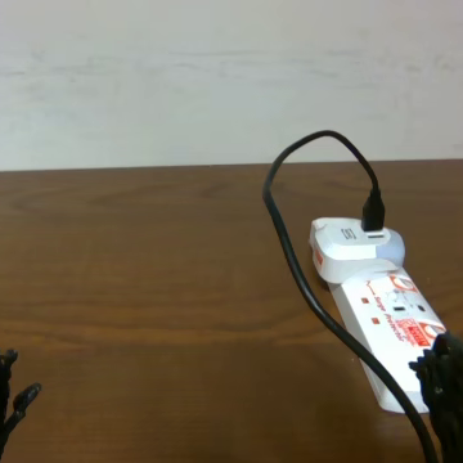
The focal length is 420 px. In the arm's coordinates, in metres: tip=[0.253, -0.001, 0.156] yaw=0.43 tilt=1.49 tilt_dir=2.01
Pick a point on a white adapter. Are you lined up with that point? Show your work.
White adapter: at (394, 323)
Where the gripper would land, going straight down: below the picture
Gap right in the picture ≈ 0.127 m
Gap up in the picture ≈ 0.160 m
Picture right, in the arm's axes = (cos(yaw), sin(yaw)) = (cos(0.43), sin(0.43)) = (0.909, 0.417)
Picture up, in the arm's axes = (-sin(yaw), cos(yaw)) = (-0.417, 0.909)
Move = gap right · picture right + gap up · picture up = 0.127 · (0.909, 0.417) + 0.160 · (-0.417, 0.909) = (0.049, 0.198) m
Target = tip + move = (0.253, -0.001) + (0.049, 0.198) = (0.302, 0.197) m
Length of the move = √(0.049² + 0.198²) = 0.204 m
Lined up (within 0.02 m)? 0.204 ≥ 0.02, so no
